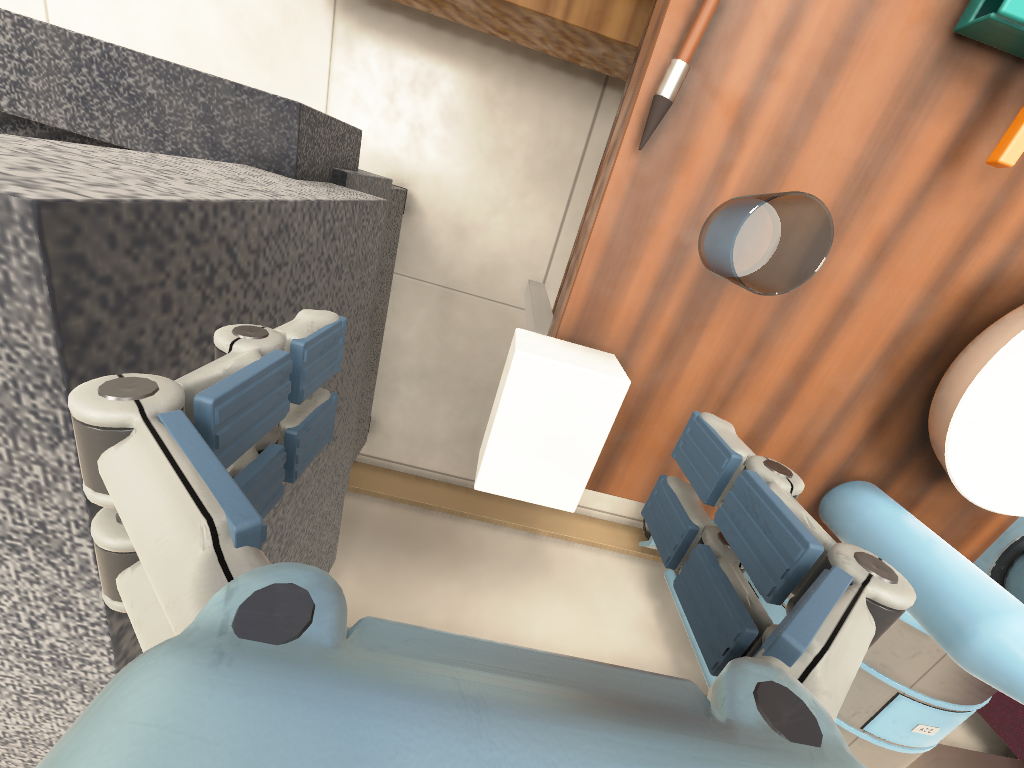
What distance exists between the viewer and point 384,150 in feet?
3.235

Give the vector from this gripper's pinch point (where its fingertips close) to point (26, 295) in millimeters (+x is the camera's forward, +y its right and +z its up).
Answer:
(27, -204, 52)

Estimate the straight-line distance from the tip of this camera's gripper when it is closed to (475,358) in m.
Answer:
1.058

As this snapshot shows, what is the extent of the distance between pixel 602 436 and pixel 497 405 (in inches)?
3.39

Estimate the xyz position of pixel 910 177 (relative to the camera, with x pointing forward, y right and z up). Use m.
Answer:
(0.302, 0.291, 0.151)

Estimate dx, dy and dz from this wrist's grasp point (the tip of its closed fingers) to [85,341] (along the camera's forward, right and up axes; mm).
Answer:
(47, -200, 34)

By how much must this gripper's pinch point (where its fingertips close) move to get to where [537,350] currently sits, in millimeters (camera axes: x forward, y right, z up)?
(163, 20, 40)

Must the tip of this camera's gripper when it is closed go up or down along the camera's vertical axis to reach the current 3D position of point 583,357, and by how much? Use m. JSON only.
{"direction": "up", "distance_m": 0.035}

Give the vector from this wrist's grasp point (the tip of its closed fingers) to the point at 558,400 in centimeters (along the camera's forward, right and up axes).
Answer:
(16.5, 3.6, 0.2)

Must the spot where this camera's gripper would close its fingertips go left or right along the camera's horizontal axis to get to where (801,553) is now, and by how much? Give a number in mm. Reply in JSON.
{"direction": "right", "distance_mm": 64}

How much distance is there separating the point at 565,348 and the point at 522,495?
0.423 ft

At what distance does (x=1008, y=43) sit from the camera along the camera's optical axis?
0.260m

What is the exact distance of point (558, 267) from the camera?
1.090 m

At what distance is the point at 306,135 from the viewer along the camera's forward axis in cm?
48.7

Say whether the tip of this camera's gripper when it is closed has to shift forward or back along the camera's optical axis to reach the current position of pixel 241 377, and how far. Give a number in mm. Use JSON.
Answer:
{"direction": "back", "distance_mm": 62}

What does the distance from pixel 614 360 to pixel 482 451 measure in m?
0.137

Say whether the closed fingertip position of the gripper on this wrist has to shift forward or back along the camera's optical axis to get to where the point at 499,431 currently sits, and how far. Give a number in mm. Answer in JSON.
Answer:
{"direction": "forward", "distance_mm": 177}

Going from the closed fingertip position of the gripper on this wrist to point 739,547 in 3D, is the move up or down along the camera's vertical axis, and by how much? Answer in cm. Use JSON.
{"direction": "down", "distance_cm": 2.8}

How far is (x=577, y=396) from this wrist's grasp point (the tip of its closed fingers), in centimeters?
17.1

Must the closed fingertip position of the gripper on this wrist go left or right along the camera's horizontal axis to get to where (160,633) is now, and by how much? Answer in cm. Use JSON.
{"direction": "left", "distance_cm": 5.8}
